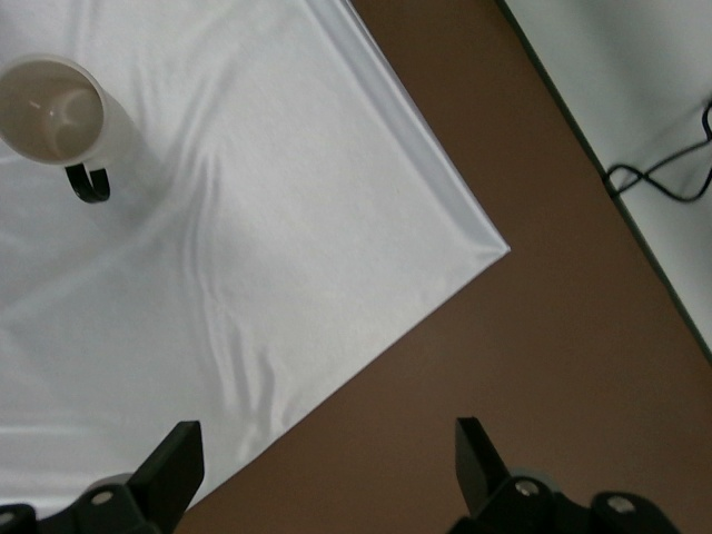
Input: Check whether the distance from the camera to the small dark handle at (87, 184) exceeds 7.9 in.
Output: Yes
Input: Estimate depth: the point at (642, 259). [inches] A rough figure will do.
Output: Looks like 24 in.
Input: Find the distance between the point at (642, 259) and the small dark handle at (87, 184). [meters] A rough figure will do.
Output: It comes to 0.70 m.
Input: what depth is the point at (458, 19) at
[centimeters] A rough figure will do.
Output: About 53 cm from the camera.
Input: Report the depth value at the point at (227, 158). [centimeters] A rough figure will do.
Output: It's roughly 49 cm from the lens.
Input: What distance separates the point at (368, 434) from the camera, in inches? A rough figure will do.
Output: It's 22 in away.
